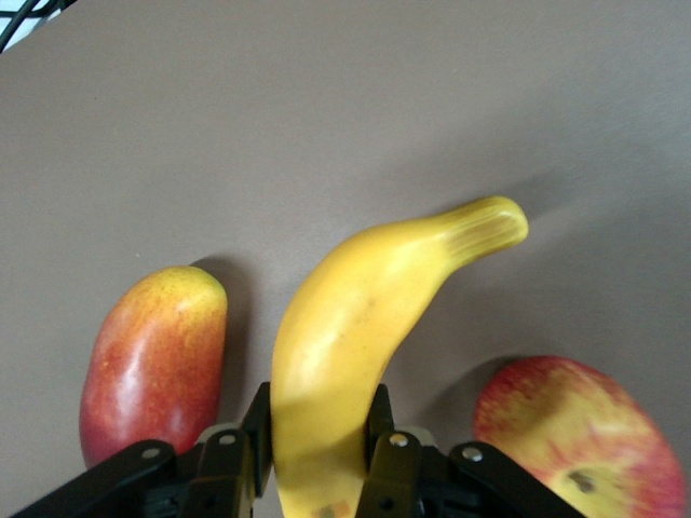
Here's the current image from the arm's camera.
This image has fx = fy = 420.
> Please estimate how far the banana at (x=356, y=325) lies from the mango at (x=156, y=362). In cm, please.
10.8cm
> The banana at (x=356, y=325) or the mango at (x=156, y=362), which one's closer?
The banana
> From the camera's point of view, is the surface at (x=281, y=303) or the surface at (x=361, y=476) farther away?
The surface at (x=281, y=303)
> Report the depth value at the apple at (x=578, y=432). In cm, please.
14.4cm
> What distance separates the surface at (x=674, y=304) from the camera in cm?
19.3cm
